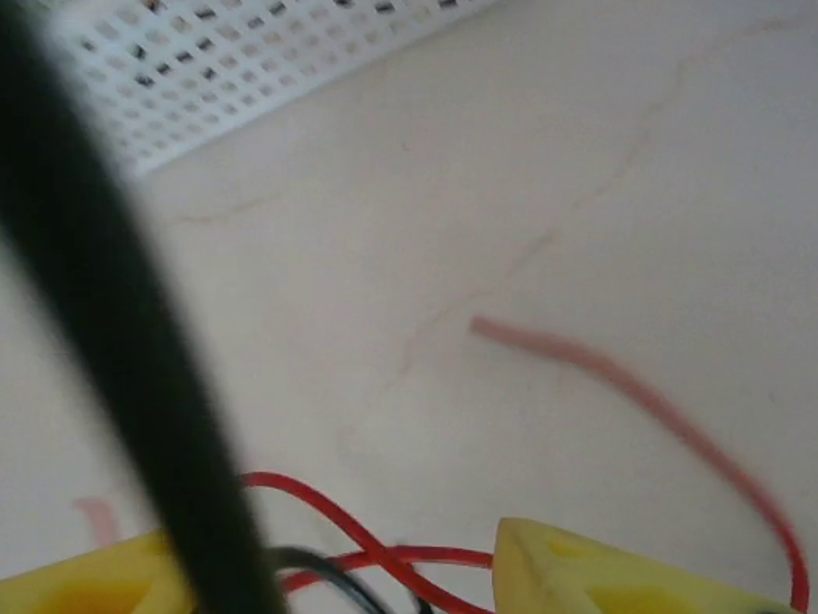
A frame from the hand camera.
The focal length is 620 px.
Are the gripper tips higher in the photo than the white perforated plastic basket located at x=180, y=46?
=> no
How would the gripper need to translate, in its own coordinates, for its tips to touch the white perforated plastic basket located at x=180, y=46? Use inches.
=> left by 2.7 inches; up by 2.5 inches; forward by 6.9 inches
